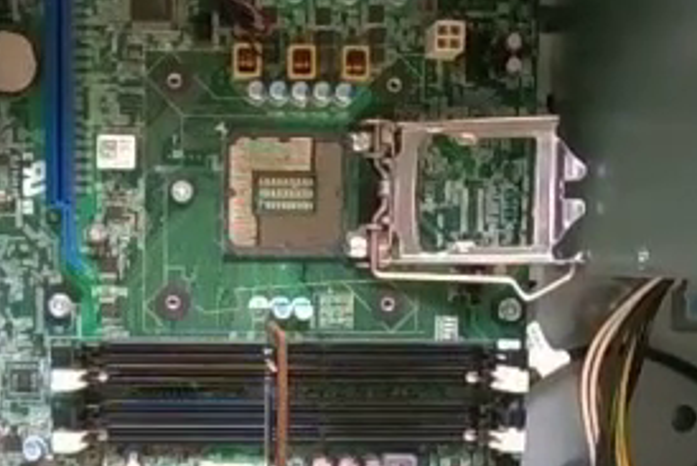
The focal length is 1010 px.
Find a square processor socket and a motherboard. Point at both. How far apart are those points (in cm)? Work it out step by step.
Square processor socket: at (286, 182), depth ≈ 34.3 cm
Motherboard: at (105, 70), depth ≈ 33.8 cm
Gap across the image ≈ 7.1 cm
Depth gap = 34.3 - 33.8 = 0.5 cm
Distance = √(gap across the image² + depth gap²) = √(7.1² + 0.5²) = 7.1 cm
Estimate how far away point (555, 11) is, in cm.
34.9
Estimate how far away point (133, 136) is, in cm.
34.1
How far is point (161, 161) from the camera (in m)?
0.342
